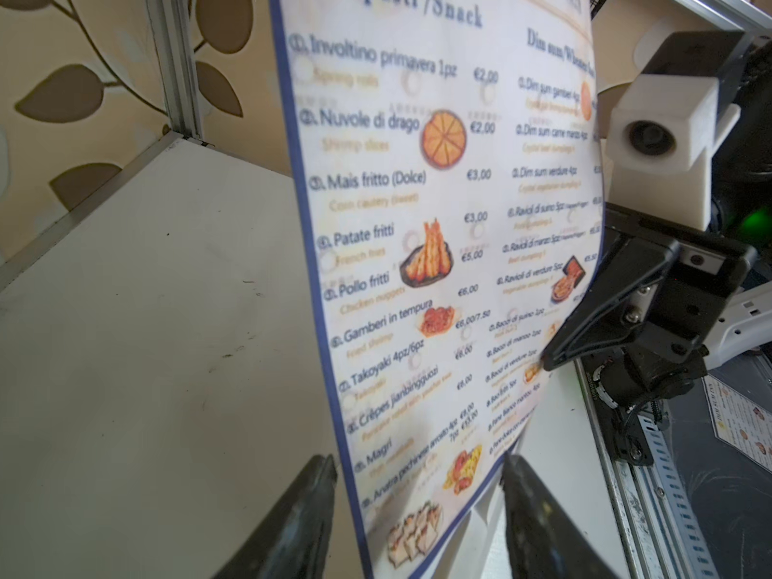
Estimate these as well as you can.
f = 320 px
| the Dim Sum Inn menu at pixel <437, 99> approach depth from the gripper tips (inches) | 1.6 |
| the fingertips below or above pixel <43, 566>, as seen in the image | above |
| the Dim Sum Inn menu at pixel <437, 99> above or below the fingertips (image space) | above |
